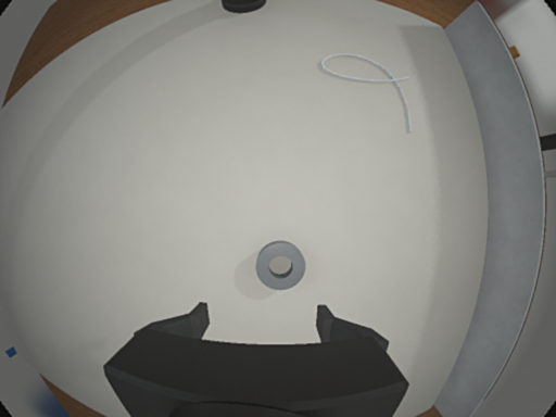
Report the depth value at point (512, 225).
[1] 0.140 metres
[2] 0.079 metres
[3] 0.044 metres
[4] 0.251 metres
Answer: 4
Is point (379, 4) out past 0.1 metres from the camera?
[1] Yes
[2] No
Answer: 1
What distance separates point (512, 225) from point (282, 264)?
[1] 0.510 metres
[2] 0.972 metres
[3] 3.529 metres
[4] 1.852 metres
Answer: 1
